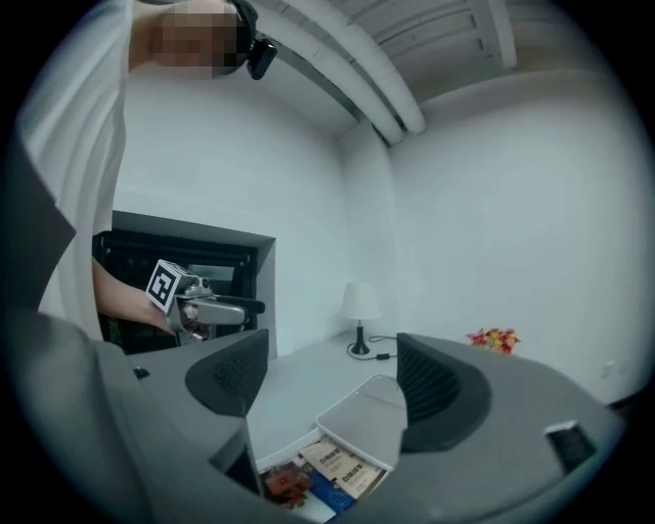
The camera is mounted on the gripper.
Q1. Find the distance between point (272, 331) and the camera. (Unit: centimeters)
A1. About 72.2 cm from the camera.

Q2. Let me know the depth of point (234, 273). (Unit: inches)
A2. It's about 34.2 in away.

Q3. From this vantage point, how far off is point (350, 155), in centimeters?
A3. Roughly 127.0 cm from the viewpoint.

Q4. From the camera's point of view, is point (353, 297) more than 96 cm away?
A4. No

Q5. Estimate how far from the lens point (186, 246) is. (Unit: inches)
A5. It's 24.9 in away.

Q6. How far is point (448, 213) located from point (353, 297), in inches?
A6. roughly 34.4 in

